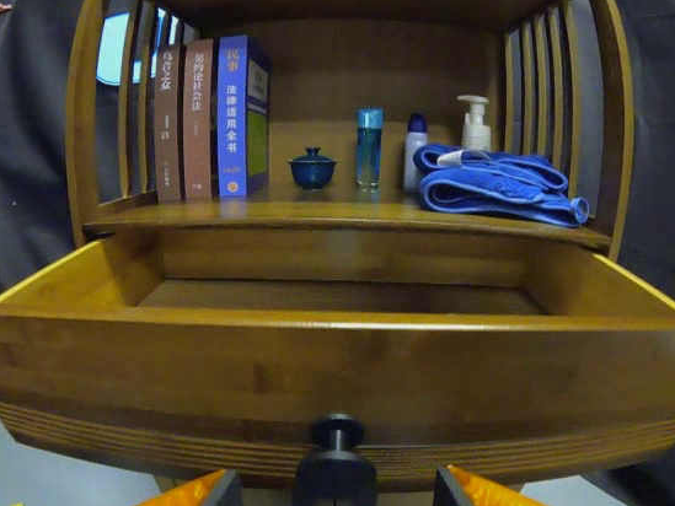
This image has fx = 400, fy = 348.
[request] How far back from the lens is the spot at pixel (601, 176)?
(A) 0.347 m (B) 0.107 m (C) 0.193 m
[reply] A
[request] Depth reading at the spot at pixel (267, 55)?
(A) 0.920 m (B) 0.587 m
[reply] B
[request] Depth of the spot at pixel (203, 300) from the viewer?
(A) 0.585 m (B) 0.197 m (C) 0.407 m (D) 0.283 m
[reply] C
